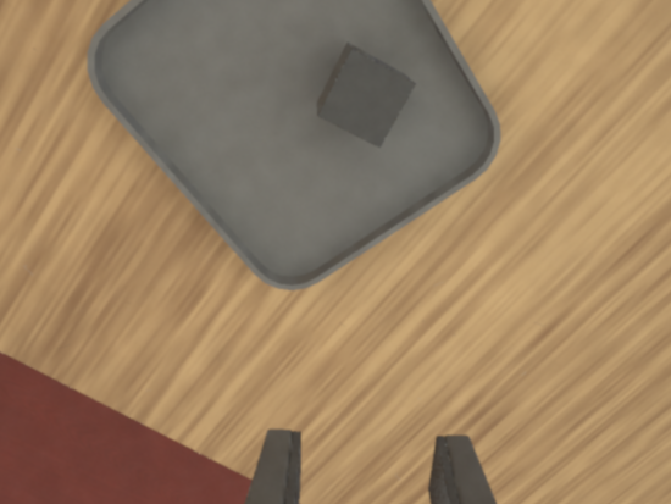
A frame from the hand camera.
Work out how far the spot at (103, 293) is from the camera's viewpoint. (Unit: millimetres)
It's about 303 mm away.

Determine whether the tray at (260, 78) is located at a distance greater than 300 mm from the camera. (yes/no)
No.

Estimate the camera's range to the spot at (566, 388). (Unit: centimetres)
Maybe 34.3 cm.

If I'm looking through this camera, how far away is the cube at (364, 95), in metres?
I'd estimate 0.232 m.

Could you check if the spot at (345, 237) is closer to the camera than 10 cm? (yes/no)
No.

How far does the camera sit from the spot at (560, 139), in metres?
It's about 0.278 m away.

